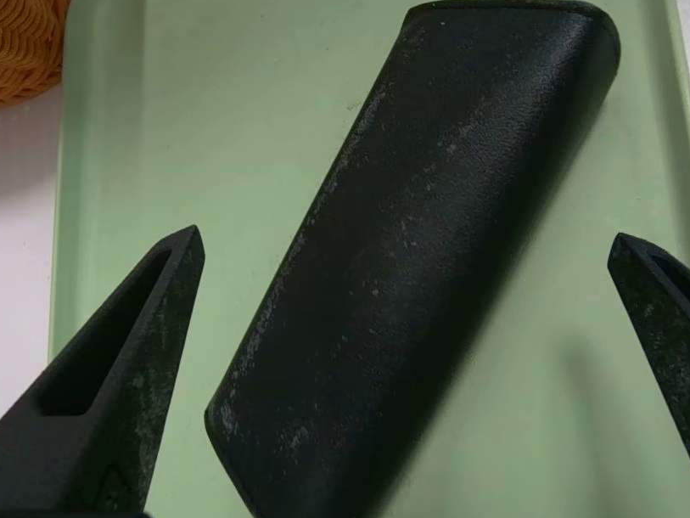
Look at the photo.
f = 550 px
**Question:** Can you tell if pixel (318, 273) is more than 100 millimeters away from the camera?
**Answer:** Yes.

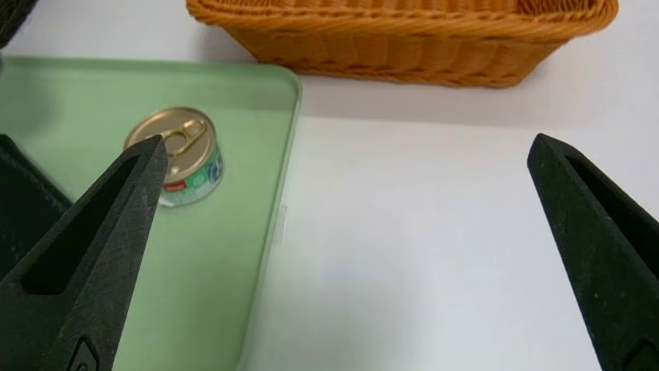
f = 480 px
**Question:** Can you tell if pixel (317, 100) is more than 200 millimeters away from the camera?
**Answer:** Yes.

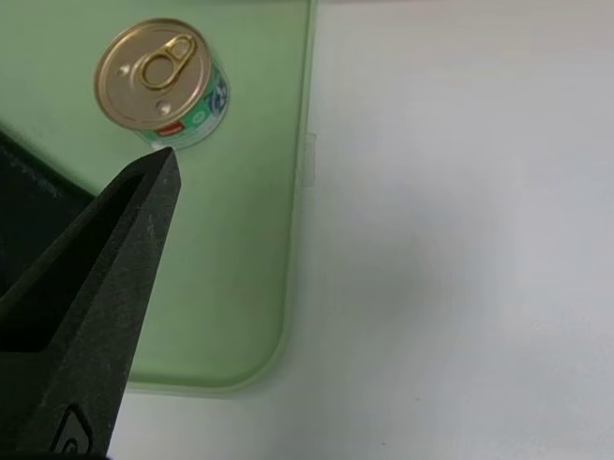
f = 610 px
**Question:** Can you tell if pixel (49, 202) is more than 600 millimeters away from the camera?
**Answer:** No.

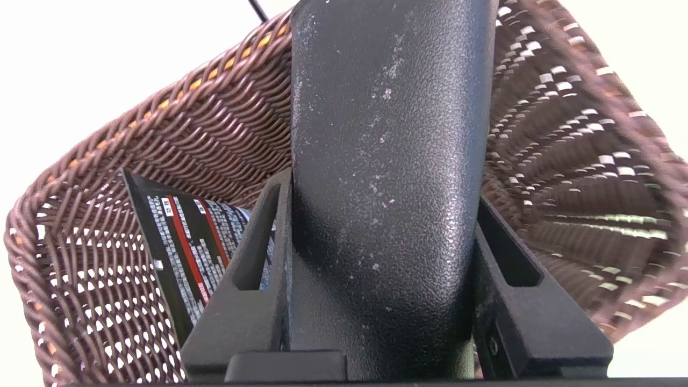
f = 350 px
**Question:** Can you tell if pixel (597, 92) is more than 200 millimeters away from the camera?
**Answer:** No.

